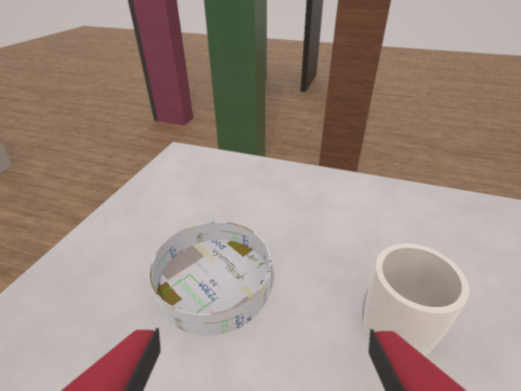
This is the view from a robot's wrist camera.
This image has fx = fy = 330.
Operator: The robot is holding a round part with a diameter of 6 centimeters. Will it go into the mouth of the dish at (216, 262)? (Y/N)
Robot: Y
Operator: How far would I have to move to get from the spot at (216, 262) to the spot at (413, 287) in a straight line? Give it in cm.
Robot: 16
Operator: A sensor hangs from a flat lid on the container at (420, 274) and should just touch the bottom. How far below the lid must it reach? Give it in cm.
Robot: 6
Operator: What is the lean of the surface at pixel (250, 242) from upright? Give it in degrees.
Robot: 2
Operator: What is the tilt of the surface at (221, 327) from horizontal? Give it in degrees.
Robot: 89
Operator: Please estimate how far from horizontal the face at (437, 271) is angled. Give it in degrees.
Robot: 90
